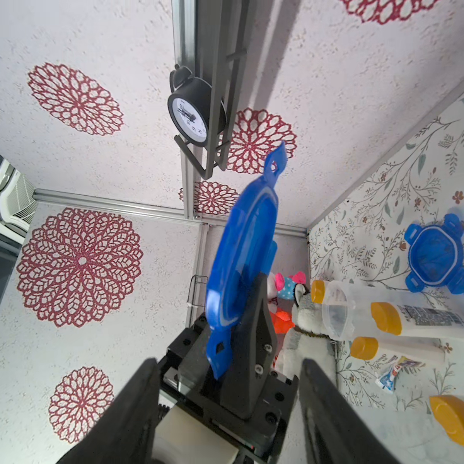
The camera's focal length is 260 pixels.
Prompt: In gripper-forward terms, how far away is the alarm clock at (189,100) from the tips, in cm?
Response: 34 cm.

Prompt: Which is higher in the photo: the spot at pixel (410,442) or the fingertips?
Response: The fingertips.

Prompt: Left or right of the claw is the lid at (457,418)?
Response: Right.

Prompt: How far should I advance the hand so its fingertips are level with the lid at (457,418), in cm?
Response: 7 cm.

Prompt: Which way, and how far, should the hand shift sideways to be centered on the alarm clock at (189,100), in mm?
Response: Left 59 mm.

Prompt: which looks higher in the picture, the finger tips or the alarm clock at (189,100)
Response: The alarm clock at (189,100).

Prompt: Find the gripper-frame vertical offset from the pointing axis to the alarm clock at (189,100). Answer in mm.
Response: Up 74 mm.

